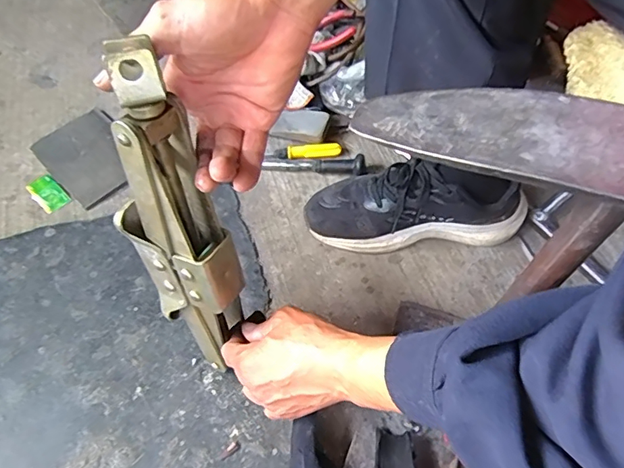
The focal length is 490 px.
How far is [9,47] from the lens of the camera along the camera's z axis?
30.40 inches

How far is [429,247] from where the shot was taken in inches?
23.00

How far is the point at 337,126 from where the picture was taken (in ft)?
2.28

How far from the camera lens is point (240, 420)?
46.5 centimetres

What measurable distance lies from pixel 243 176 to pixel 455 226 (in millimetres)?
307

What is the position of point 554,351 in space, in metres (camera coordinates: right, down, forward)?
(0.098, 0.047, 0.192)

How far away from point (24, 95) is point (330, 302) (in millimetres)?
552

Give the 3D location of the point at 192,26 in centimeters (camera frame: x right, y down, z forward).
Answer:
(-7.3, -12.6, 30.8)

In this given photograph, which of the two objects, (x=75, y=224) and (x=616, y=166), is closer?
(x=616, y=166)

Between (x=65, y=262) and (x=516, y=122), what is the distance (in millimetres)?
527

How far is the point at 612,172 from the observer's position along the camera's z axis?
7.13 inches

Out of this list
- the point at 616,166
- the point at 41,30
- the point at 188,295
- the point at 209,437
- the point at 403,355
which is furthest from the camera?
the point at 41,30

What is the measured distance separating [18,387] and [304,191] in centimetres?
38.9

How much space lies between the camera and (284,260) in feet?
1.91

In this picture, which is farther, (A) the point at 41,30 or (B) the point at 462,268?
(A) the point at 41,30

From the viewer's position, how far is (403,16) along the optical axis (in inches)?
18.38

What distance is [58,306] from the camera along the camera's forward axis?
0.54 metres

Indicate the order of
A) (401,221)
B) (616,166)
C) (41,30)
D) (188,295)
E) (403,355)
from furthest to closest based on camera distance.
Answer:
(41,30), (401,221), (188,295), (403,355), (616,166)

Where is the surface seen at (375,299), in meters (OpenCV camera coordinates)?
(0.073, 0.076, 0.550)

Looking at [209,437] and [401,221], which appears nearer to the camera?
[209,437]

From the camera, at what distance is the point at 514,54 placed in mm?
456

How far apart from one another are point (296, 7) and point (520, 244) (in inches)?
15.47

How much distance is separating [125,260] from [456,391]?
46.3cm
